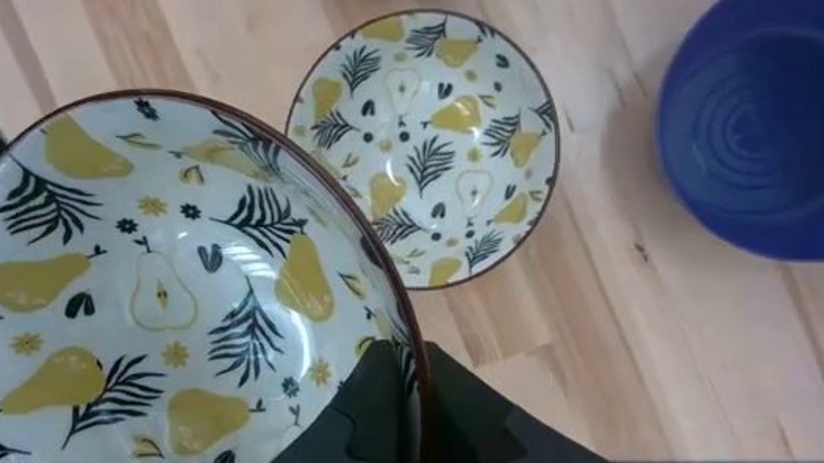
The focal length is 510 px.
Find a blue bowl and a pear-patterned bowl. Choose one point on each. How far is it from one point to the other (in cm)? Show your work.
Blue bowl: at (754, 114), depth: about 23.5 cm
Pear-patterned bowl: at (421, 114), depth: about 25.5 cm
Difference in the image plane: about 15.4 cm
Depth difference = 25.5 - 23.5 = 2.0 cm
Distance = sqrt(difference in the image plane^2 + depth difference^2) = sqrt(15.4^2 + 2.0^2) = 15.5 cm
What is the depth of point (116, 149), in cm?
11.9
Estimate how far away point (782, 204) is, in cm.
23.5
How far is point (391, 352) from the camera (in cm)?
9.9
